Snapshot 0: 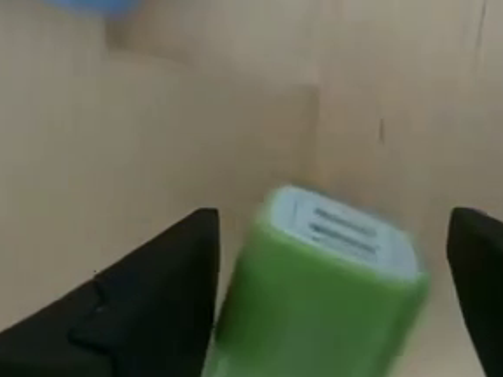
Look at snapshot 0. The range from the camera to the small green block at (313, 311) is 3.4 in.
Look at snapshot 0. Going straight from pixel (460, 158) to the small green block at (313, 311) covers 1.9 in.
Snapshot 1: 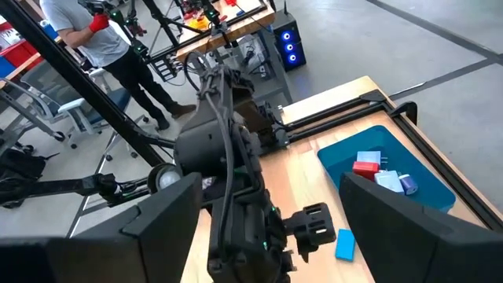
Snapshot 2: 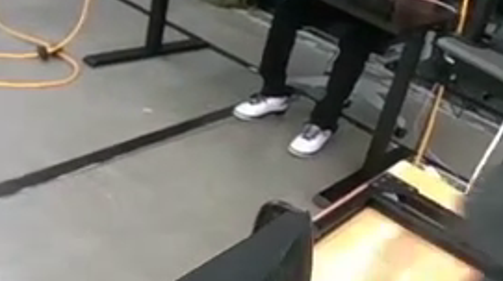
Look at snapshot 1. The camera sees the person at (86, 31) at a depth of 75.6 in.
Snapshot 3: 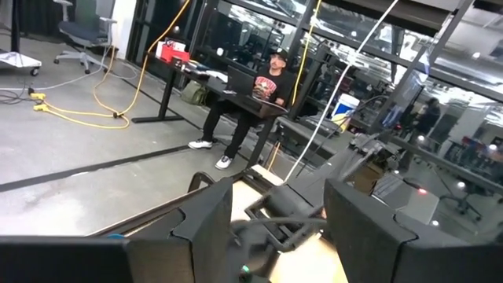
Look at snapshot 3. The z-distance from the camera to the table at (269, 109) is 91.0 in.
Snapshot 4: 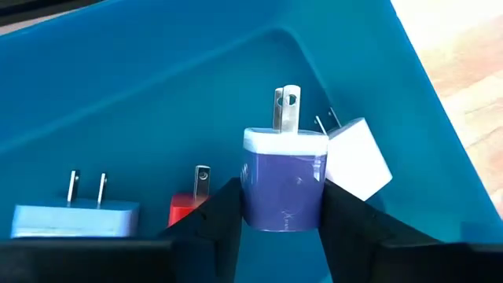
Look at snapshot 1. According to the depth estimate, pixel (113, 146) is 122.0 in from the camera.
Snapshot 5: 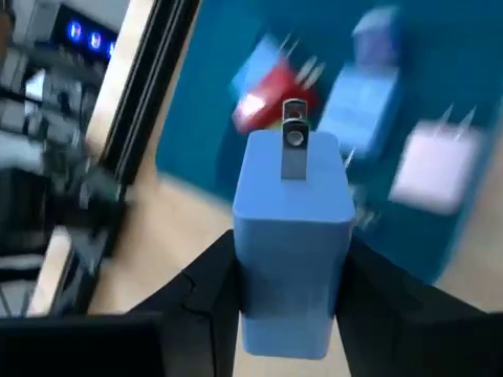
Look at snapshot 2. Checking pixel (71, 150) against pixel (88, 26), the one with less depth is pixel (71, 150).
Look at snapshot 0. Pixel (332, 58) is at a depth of 4.4 in.
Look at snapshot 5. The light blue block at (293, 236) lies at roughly 3.0 in from the camera.
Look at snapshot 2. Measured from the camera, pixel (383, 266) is 29.8 in away.
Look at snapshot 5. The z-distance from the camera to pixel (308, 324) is 3.6 in.
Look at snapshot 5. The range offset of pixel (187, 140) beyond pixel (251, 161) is 9.4 in.
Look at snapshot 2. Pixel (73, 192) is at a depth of 87.9 in.
